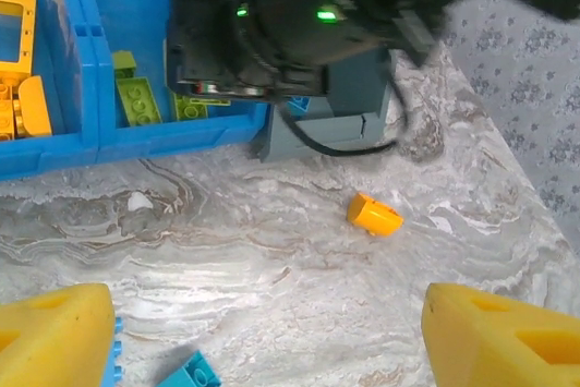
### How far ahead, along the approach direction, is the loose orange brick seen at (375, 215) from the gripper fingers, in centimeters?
30.2 cm.

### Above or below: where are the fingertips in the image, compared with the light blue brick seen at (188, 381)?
Above.

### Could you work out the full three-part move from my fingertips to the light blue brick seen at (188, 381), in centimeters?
Left: 5.4 cm / down: 20.5 cm / forward: 12.9 cm.

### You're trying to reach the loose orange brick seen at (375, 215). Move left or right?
Right.

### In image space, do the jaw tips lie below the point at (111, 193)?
Yes.

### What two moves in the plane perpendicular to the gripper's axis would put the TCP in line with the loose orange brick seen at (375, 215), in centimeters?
Right: 11.4 cm / down: 18.4 cm.

